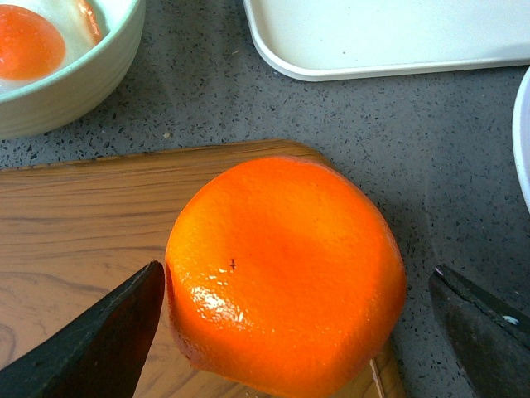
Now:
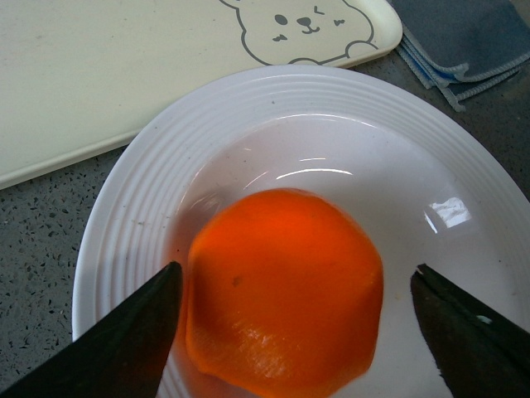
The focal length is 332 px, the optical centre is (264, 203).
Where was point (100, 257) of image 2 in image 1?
out of view
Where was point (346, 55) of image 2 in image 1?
out of view
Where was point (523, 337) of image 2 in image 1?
on the gripper
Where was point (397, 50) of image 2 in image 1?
out of view
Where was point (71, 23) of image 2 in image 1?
out of view
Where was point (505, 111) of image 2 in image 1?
out of view
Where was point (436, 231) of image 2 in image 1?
out of view
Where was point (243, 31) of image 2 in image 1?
out of view
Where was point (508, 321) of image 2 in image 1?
on the gripper
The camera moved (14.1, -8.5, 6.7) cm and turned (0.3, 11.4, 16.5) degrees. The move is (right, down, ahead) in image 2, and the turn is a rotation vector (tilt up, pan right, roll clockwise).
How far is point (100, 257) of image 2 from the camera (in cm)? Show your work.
Match in image 1: out of view, so can't triangulate
Depth ~ 11.6 cm
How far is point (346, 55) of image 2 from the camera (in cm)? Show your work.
Match in image 1: out of view, so can't triangulate
Depth ~ 23.4 cm
